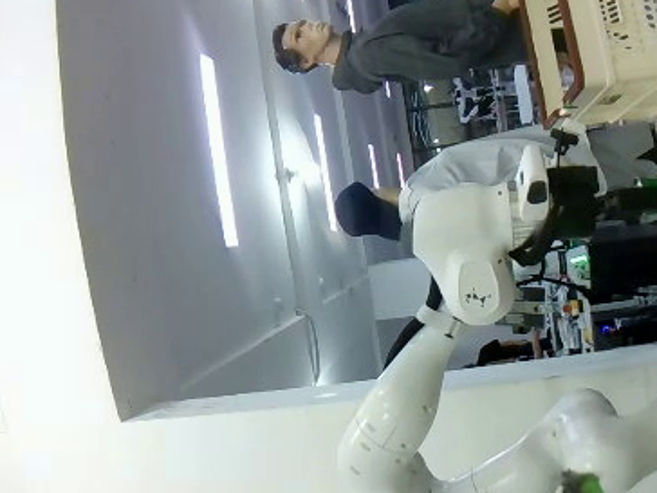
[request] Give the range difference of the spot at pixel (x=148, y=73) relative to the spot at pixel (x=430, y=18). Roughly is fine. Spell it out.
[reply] ninety-three centimetres
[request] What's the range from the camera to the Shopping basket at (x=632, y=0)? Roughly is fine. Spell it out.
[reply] sixty-eight centimetres
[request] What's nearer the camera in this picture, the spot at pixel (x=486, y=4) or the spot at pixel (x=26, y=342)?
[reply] the spot at pixel (x=486, y=4)
